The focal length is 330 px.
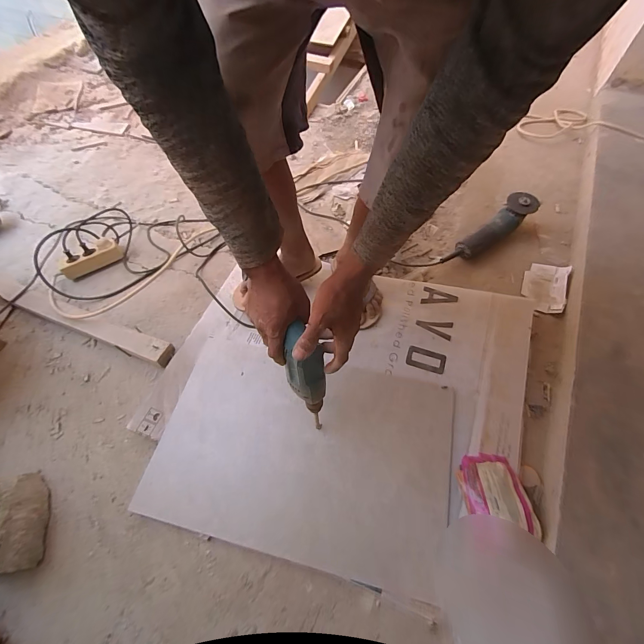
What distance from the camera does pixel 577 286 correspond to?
0.795m

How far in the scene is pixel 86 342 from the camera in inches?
33.26

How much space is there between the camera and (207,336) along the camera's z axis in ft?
2.713

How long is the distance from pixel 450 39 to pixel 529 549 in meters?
0.729

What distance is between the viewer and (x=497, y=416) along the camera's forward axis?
2.276 ft

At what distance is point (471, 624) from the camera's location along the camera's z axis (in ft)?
1.698

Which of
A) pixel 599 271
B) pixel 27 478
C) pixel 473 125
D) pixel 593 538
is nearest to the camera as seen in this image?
pixel 473 125

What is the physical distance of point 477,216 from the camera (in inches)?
42.68

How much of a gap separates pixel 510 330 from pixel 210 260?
821 millimetres

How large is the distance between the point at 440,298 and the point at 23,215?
1.348 m

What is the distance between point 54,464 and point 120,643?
1.196 ft

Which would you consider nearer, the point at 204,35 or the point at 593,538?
the point at 204,35

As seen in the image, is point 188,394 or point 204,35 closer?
point 204,35

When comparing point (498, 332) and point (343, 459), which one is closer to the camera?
point (343, 459)

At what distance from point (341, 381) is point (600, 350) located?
1.788 feet

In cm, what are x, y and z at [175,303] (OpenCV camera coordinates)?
(-39.9, -5.0, 88.9)

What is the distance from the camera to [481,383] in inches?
28.77

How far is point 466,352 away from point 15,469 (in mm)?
1030

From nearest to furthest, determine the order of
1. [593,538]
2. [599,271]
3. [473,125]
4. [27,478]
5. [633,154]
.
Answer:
[473,125], [593,538], [27,478], [599,271], [633,154]

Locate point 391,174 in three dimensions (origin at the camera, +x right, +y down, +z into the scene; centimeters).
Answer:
(7.5, -16.1, 35.6)

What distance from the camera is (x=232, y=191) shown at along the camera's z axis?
0.381m

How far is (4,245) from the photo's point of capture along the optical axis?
1.023m

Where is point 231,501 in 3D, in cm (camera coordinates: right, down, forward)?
(-17.4, 34.4, 62.7)
